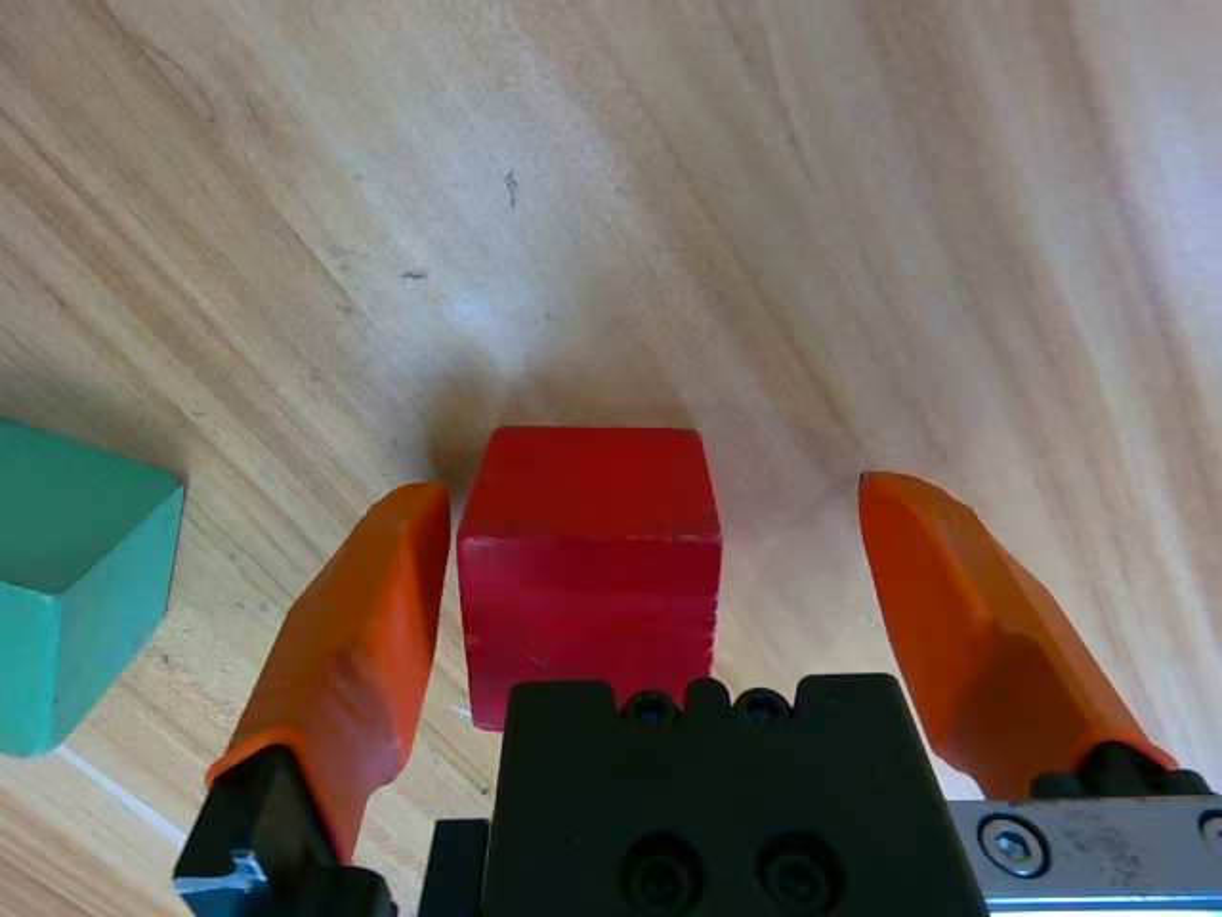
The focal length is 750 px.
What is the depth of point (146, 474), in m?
0.149
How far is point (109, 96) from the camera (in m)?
0.122
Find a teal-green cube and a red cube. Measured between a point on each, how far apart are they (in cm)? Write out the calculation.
Teal-green cube: pixel (75, 574), depth ≈ 12.3 cm
Red cube: pixel (587, 553), depth ≈ 10.9 cm
Gap across the image ≈ 8.5 cm
Depth gap = 12.3 − 10.9 = 1.4 cm
Straight-line distance = √(gap across the image² + depth gap²) = √(8.5² + 1.4²) = 8.6 cm
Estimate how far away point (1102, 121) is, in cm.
12.1
